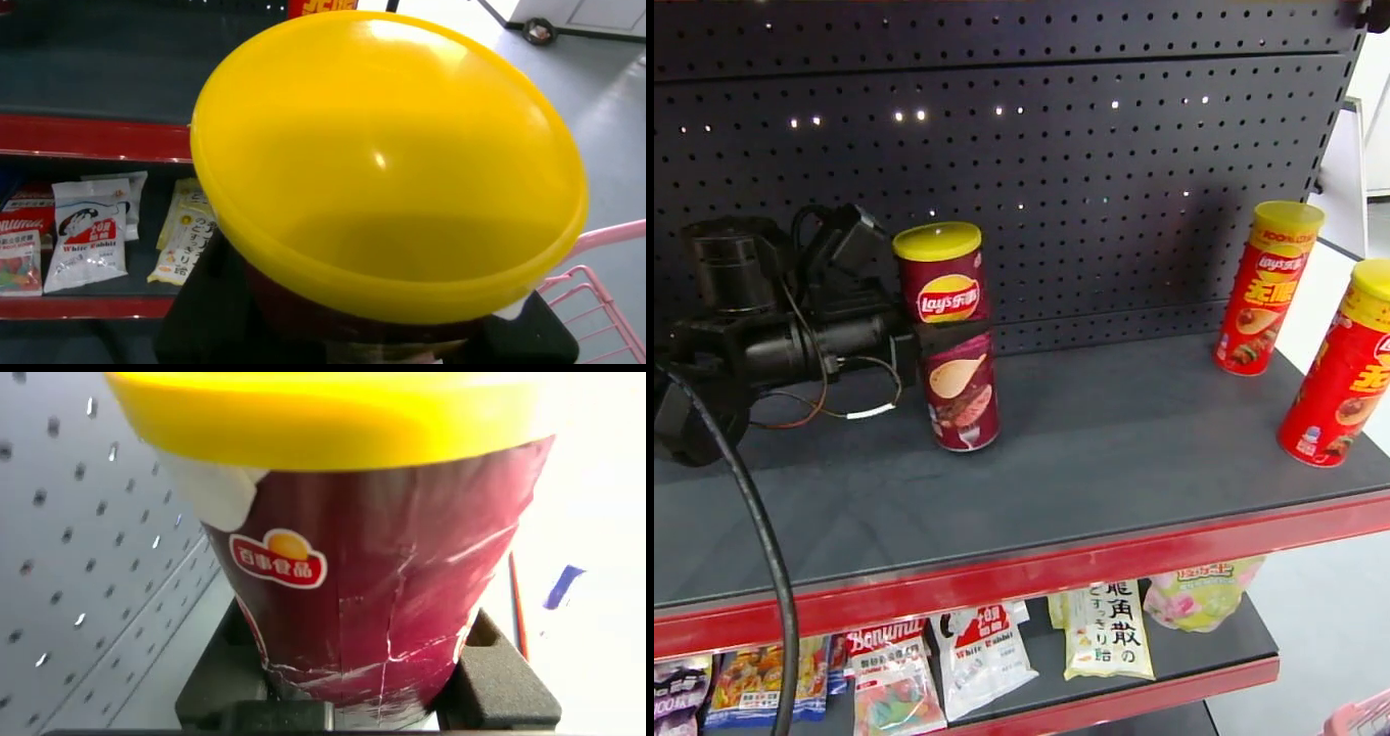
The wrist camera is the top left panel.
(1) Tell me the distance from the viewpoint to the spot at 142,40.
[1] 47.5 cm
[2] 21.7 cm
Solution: 1
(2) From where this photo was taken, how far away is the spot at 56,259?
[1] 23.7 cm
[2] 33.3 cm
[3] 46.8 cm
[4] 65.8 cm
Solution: 4
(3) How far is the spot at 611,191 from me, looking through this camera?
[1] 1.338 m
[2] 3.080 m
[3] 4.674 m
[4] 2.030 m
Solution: 4
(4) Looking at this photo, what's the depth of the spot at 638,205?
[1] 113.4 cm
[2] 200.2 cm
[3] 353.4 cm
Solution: 2
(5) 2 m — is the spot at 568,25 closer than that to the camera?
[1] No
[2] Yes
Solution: 1
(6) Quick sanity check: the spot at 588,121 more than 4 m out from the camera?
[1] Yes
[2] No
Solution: 2
